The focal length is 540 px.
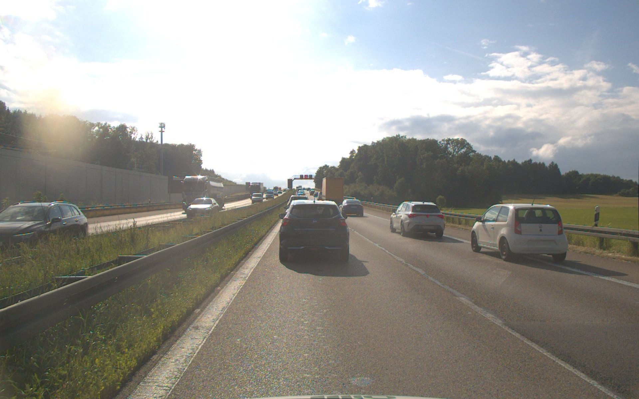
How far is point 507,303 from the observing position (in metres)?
8.07

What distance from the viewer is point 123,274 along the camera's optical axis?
20.2ft

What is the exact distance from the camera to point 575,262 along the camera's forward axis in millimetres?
13897

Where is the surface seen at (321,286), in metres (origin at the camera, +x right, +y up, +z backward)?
(-0.05, -1.50, -9.34)

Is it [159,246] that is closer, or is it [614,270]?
[159,246]

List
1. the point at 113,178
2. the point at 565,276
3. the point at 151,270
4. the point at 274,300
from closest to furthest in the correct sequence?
the point at 151,270 < the point at 274,300 < the point at 565,276 < the point at 113,178

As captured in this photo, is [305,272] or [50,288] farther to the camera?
[305,272]

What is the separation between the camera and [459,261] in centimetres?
1376

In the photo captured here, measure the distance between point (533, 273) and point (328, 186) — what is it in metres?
64.9

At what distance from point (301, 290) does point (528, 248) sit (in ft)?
23.8

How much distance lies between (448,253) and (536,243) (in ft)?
8.81

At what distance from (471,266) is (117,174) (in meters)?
67.9

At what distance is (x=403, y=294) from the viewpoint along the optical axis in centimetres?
870

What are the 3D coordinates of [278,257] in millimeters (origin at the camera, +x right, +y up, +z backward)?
(-1215, -1527, -14032)

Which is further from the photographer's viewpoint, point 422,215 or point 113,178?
point 113,178

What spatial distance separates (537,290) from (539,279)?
4.77 ft

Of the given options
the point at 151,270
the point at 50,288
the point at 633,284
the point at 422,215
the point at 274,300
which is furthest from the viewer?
the point at 422,215

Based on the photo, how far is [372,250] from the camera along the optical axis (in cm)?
1629

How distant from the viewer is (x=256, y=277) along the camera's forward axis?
1044 cm

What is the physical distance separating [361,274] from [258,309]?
12.4 feet

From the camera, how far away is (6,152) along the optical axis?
4533 centimetres

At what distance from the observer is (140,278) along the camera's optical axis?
22.2ft

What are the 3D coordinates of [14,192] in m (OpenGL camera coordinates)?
(-26.92, 0.29, -46.63)
